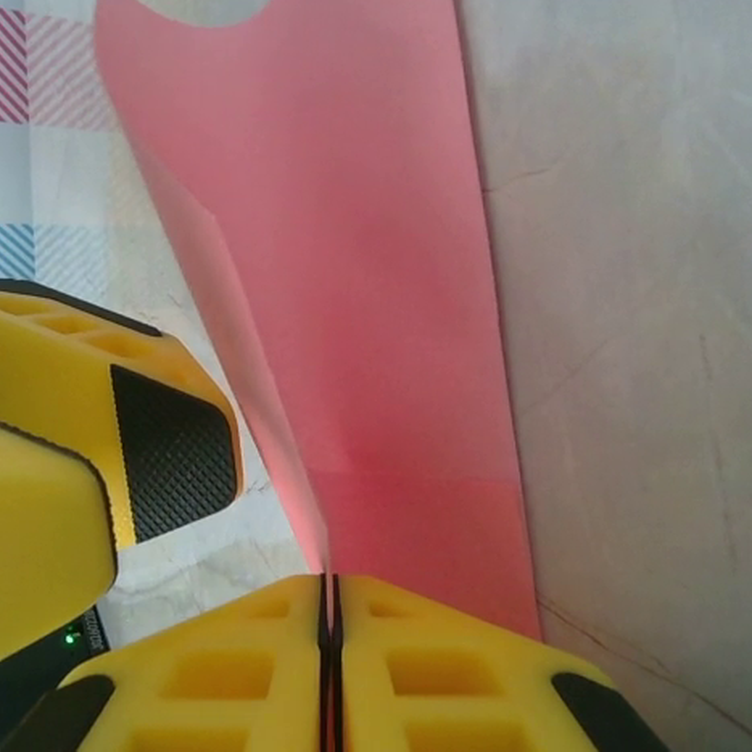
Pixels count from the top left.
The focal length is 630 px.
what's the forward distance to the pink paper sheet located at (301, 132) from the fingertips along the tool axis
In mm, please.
53 millimeters ahead.
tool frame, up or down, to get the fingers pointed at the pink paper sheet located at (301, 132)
You'd move up.
